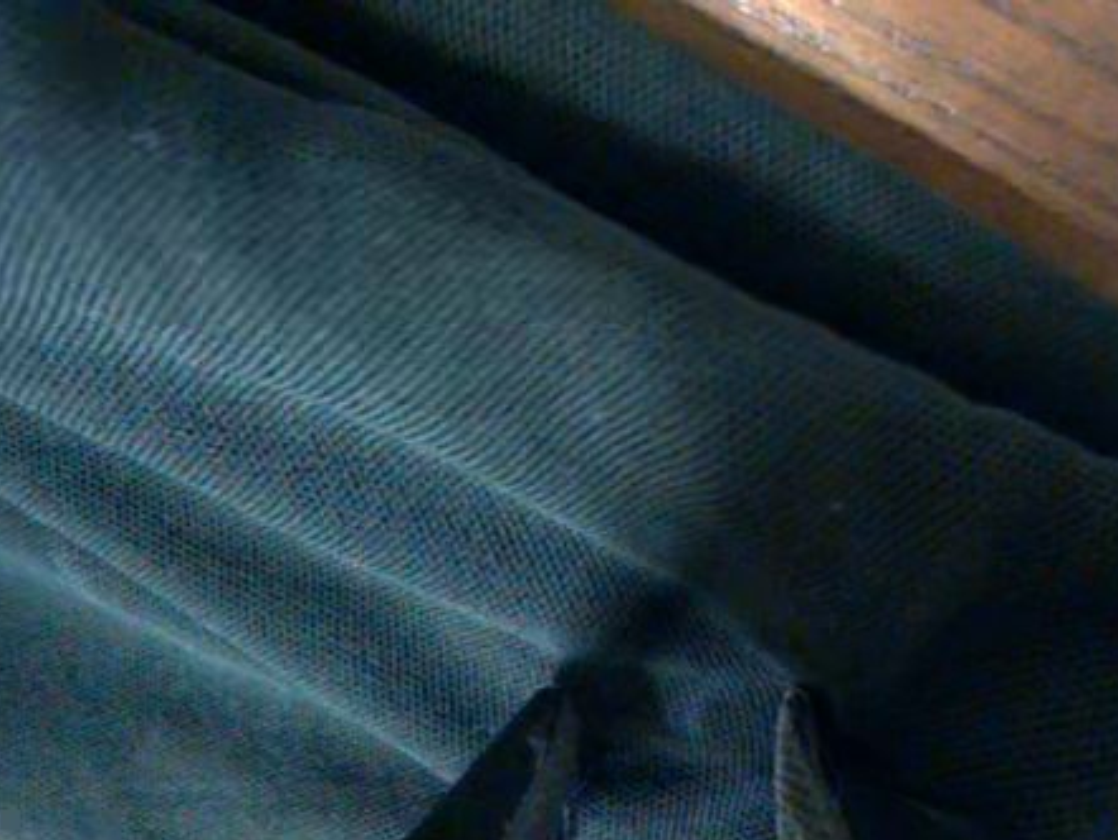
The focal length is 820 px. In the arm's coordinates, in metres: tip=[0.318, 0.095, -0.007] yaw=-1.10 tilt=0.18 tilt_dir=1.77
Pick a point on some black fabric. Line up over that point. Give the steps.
Black fabric: pixel (393, 431)
Where the gripper would land: (680, 746)
Offset right in the image: about -0.030 m
Offset up in the image: about 0.038 m
Image right, in the arm's axes = (cos(yaw), sin(yaw)) = (cos(-1.10), sin(-1.10)) = (0.454, -0.891)
Image up, in the arm's axes = (-sin(yaw), cos(yaw)) = (0.891, 0.454)
Move = offset right * image right + offset up * image up = -0.030 * (0.454, -0.891) + 0.038 * (0.891, 0.454) = (0.020, 0.044) m
Target = tip + move = (0.318, 0.095) + (0.020, 0.044) = (0.338, 0.139) m
Length of the move = sqrt(0.020^2 + 0.044^2) = 0.048 m
Already lined up (within 0.02 m)? 0.048 >= 0.02, so no
